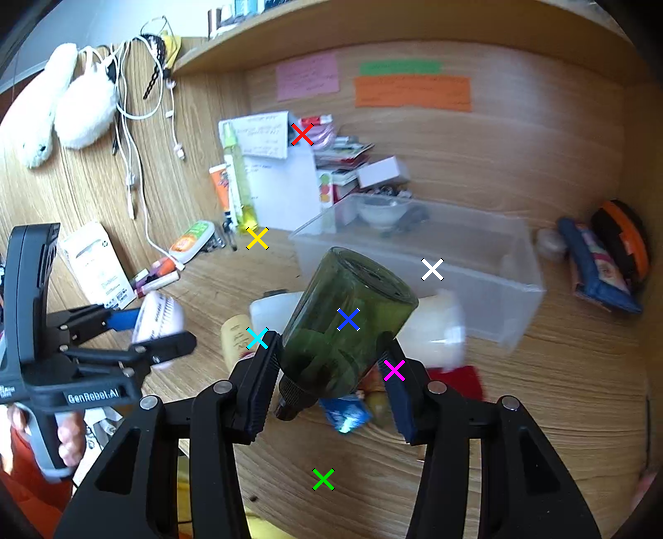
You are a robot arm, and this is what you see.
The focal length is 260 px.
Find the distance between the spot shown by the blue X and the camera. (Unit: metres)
0.090 meters
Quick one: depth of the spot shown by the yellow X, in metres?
0.453 meters
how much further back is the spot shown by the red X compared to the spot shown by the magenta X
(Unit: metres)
0.248 meters
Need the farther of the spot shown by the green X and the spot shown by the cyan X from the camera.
the spot shown by the cyan X
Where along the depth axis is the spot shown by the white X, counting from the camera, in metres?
0.201 meters
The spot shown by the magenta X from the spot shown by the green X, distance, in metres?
0.118 meters
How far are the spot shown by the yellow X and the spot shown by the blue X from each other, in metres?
0.396 meters
